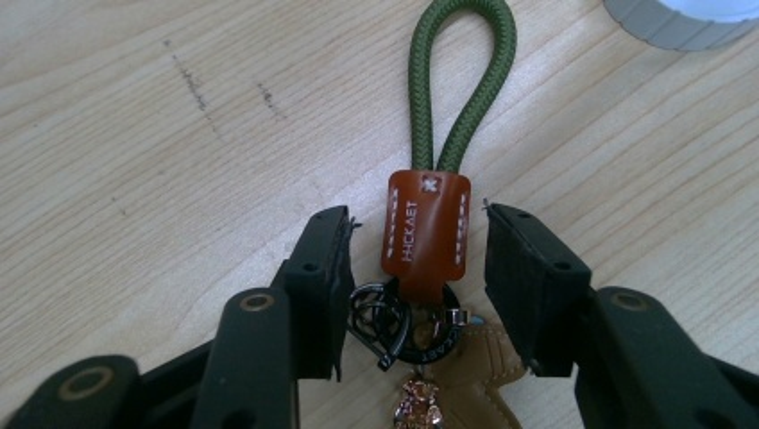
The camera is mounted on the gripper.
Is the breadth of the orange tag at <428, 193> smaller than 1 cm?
no
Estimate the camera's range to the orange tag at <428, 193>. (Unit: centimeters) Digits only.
12
